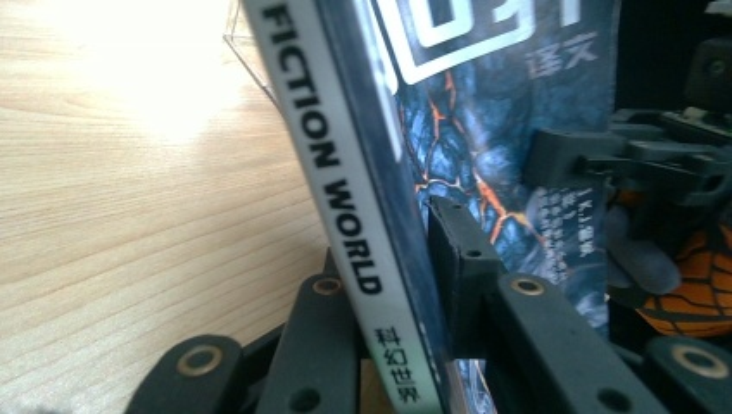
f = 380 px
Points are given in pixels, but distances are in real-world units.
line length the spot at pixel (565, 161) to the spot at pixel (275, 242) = 16 centimetres
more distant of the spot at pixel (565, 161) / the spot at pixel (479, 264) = the spot at pixel (565, 161)
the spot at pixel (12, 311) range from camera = 14 centimetres
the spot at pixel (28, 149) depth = 18 centimetres
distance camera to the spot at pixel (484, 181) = 15 centimetres
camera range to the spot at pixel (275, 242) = 22 centimetres
